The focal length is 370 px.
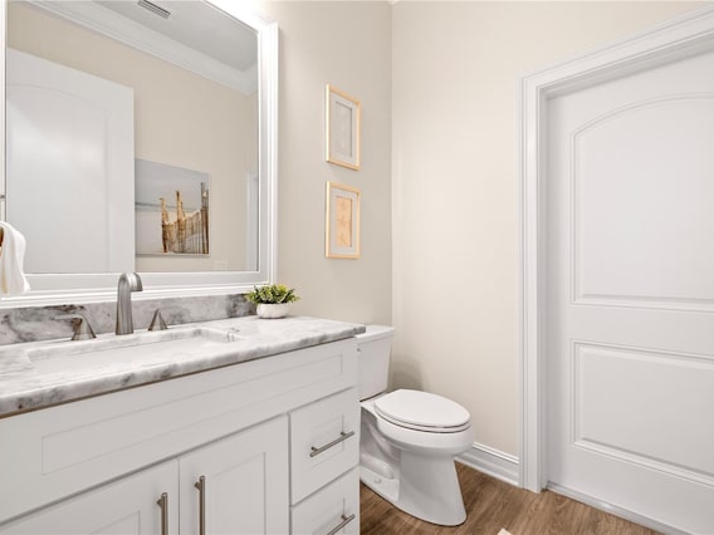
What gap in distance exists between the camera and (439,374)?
2.15 m

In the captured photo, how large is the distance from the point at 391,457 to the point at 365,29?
2.32 m

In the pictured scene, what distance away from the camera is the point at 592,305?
1.69m

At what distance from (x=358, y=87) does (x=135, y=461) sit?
2015 millimetres

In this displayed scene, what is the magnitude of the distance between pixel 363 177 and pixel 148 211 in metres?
1.18

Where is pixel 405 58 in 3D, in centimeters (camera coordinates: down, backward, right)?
(-130, -231, 30)

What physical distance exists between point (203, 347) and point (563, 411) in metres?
1.67

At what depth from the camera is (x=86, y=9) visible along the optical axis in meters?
1.20

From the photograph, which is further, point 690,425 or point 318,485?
point 690,425

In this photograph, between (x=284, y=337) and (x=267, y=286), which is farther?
(x=267, y=286)

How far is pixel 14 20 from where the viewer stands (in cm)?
108

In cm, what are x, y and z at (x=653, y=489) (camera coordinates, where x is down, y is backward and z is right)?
(94, -153, 125)

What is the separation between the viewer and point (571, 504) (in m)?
1.67

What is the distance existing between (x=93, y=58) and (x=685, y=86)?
85.1 inches

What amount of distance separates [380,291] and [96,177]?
4.94ft

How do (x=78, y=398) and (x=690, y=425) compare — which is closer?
(x=78, y=398)

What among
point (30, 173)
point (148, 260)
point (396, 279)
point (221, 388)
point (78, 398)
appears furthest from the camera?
point (396, 279)

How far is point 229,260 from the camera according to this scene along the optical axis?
1553 mm

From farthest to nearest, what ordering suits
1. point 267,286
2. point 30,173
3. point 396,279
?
point 396,279
point 267,286
point 30,173

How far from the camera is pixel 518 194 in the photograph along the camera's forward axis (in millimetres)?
1781

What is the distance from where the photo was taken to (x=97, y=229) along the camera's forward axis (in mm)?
1216

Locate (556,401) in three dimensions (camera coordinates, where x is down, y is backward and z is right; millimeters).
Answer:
(659, -1801, 983)

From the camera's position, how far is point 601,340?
1.66 meters
